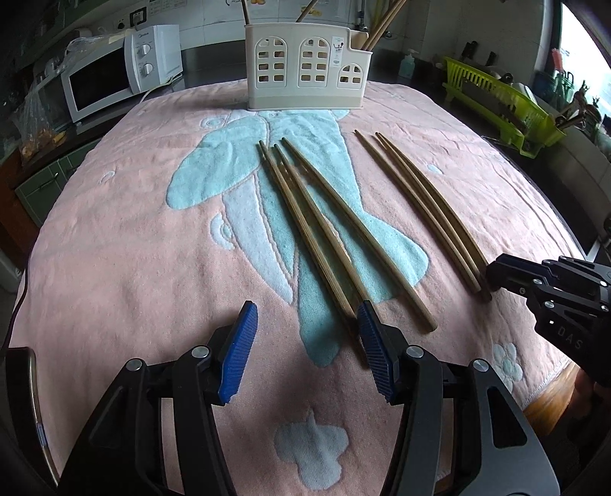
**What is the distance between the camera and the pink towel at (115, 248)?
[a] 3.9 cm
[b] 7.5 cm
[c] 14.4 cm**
[c] 14.4 cm

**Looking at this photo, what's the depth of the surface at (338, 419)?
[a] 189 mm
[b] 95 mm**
[b] 95 mm

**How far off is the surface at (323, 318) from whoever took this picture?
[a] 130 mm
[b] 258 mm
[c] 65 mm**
[a] 130 mm

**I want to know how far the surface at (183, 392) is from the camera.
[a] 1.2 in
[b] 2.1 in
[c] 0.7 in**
[b] 2.1 in

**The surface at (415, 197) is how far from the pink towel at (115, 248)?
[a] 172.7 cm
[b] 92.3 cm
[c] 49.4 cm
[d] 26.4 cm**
[d] 26.4 cm

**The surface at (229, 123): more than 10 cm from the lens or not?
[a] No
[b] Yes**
[b] Yes

